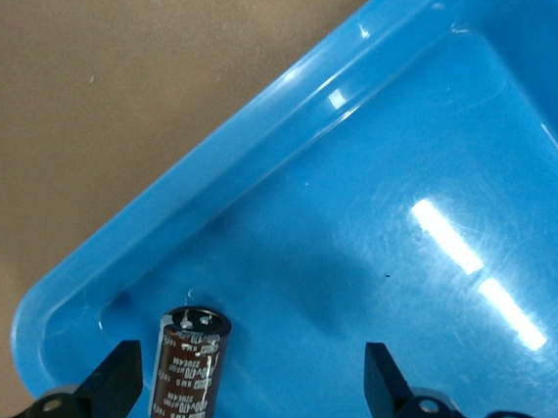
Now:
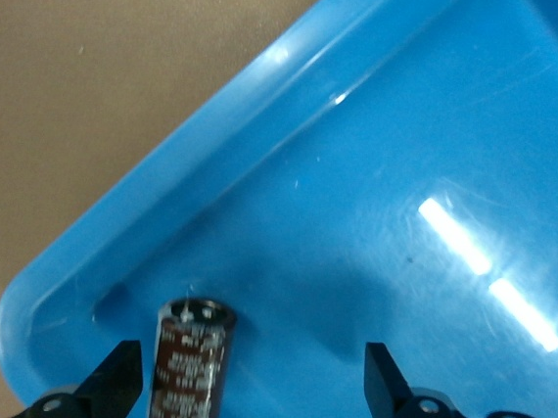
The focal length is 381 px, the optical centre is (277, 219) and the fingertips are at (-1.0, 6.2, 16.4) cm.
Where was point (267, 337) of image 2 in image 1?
[259, 341]
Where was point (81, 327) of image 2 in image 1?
[89, 331]
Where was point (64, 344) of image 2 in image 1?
[73, 346]
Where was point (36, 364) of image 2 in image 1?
[49, 366]
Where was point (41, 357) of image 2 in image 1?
[53, 359]
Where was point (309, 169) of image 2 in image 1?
[313, 180]
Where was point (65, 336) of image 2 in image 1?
[74, 339]
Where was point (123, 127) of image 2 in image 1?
[130, 150]
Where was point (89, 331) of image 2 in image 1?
[96, 335]
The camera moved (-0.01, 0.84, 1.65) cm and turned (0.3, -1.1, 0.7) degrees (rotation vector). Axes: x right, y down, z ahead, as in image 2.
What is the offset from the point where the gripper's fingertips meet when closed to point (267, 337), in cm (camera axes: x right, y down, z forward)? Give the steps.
Match in image 1: (259, 341)
Lens distortion: small
Corrected for the turn = (259, 341) rotated by (-0.3, 1.1, -0.7) degrees = (268, 343)
Disparity in y = 343 − 337 = 6 px, too small to triangulate
Estimated depth ≈ 16.3 cm
Right of the camera = (x − centre x) × depth ÷ focal length = (267 − 277) × 16.3 ÷ 381 = -0.4 cm
Down from the camera = (y − centre y) × depth ÷ focal length = (337 − 219) × 16.3 ÷ 381 = 5.0 cm
Offset = (right, down, depth) − fingertips = (-0.4, 5.0, 16.3) − (-1.0, 6.2, 16.4) = (0.6, -1.2, -0.1) cm
Is that point where the fingertips would close? maybe
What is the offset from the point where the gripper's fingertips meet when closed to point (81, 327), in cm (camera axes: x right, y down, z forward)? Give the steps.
Match in image 1: (89, 331)
Lens distortion: small
Corrected for the turn = (89, 331) rotated by (-0.3, 1.1, -0.7) degrees = (99, 334)
Disparity in x = 99 − 81 = 18 px
Pixels from centre = 99 − 277 = -178 px
Depth = (focal length × move right − pixels from centre × move ahead) ÷ disparity = (381 × (-0.01) − (-178) × 1.65) ÷ 18 = (-3.81 − (-293.7)) ÷ 18 = 289.89 ÷ 18 = 16.1 cm
Right of the camera = (x − centre x) × depth ÷ focal length = (81 − 277) × 16.1 ÷ 381 = -8.3 cm
Down from the camera = (y − centre y) × depth ÷ focal length = (327 − 219) × 16.1 ÷ 381 = 4.6 cm
Offset = (right, down, depth) − fingertips = (-8.3, 4.6, 16.1) − (-1.0, 6.2, 16.4) = (-7.3, -1.6, -0.3) cm
Is that point where the fingertips would close? no
